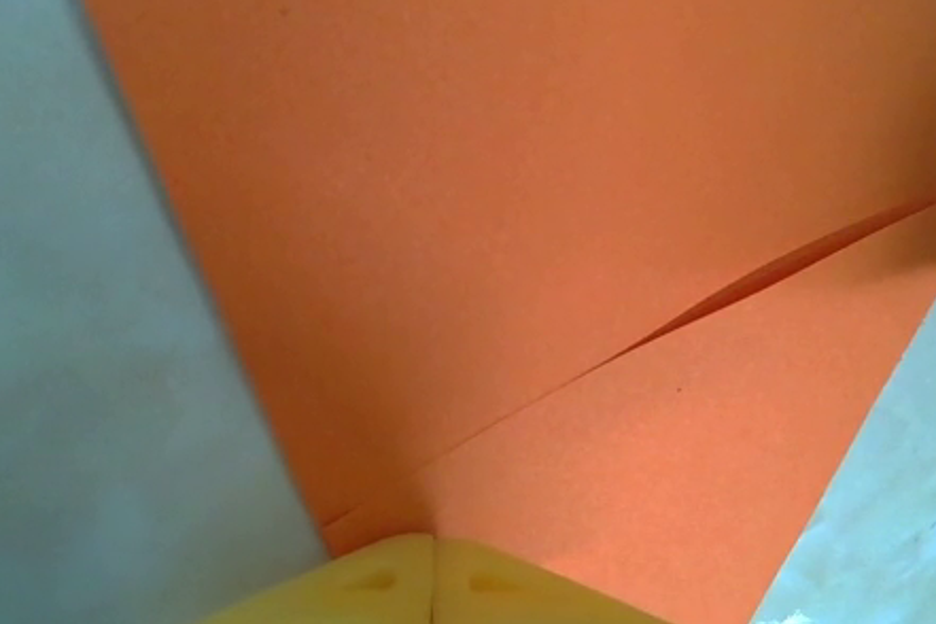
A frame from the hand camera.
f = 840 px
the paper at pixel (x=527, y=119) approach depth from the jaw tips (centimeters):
1
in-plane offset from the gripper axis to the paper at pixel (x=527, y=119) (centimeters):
1 right and 5 up
